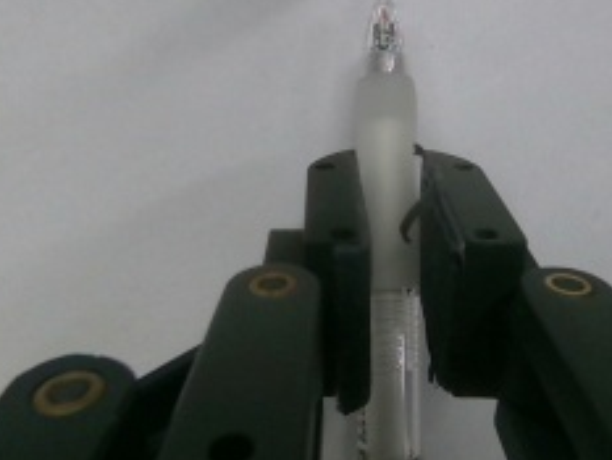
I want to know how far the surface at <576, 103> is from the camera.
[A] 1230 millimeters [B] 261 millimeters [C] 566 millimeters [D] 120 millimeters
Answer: [D] 120 millimeters
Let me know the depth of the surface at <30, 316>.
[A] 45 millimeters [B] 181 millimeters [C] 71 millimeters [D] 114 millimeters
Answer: [D] 114 millimeters
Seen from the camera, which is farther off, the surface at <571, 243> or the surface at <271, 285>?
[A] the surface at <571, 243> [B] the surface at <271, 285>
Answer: [A] the surface at <571, 243>
